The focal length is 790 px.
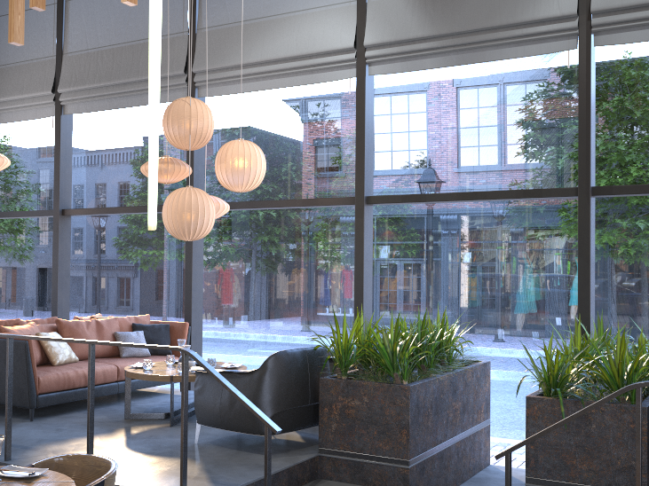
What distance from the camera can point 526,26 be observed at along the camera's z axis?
6.87 m

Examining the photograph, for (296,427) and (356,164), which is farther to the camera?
(356,164)

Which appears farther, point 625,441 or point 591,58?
point 591,58

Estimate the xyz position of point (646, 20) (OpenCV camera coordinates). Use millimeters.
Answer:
(2580, -1781, 6412)

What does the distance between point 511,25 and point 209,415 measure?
4.17m

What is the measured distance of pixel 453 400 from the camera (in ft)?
19.9

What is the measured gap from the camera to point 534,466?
4900mm

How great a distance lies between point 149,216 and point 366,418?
2748 millimetres

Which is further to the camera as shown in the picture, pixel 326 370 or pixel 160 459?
pixel 326 370

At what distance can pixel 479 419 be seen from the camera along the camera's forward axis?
6633 millimetres

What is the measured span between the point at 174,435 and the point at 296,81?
3782 millimetres

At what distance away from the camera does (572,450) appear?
4.80m

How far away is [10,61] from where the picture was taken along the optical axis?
1008 centimetres

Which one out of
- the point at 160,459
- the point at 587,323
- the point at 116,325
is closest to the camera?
the point at 160,459

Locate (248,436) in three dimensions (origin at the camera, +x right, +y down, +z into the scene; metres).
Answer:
(-0.60, 1.52, 6.15)

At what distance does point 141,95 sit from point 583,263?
5.23 meters

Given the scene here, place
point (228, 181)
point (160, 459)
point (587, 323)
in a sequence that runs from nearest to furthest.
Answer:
1. point (160, 459)
2. point (587, 323)
3. point (228, 181)

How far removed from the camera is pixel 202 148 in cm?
871

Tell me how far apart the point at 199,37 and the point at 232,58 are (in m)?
0.57

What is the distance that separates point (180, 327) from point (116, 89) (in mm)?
2927

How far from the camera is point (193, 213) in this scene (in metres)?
6.71

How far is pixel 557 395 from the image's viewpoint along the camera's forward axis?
4.92 m

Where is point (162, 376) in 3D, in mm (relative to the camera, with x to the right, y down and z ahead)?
(-1352, 1112, 6498)
